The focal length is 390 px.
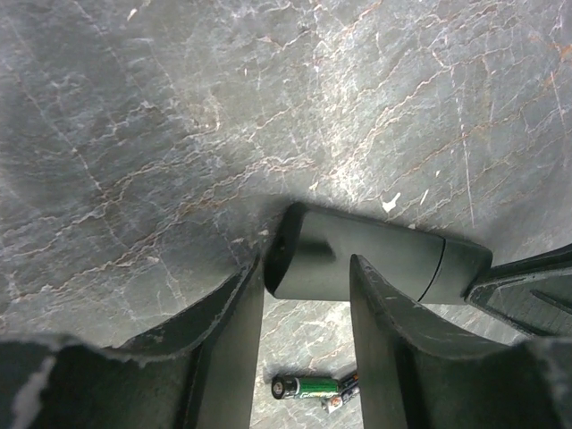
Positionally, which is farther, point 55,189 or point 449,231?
point 449,231

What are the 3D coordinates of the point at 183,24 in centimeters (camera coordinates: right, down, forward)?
(-2.8, -5.2, 10.7)

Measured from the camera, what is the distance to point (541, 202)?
254mm

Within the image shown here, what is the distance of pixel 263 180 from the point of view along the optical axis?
139 millimetres

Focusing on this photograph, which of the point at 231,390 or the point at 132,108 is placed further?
the point at 132,108

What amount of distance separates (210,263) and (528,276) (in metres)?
0.178

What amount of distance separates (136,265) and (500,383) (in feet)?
0.378

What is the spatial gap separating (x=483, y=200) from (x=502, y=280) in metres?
0.047

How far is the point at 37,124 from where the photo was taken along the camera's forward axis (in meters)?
0.100

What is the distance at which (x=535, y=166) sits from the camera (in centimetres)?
23.1

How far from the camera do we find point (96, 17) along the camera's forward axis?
0.097 metres

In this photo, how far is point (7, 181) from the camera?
102mm

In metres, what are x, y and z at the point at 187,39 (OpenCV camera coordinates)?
(-0.027, -0.048, 0.109)

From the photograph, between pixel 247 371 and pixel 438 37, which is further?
pixel 438 37

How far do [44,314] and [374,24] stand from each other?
5.64 inches

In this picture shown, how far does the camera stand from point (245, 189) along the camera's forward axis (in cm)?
13.6

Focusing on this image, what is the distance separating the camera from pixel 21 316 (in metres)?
0.117
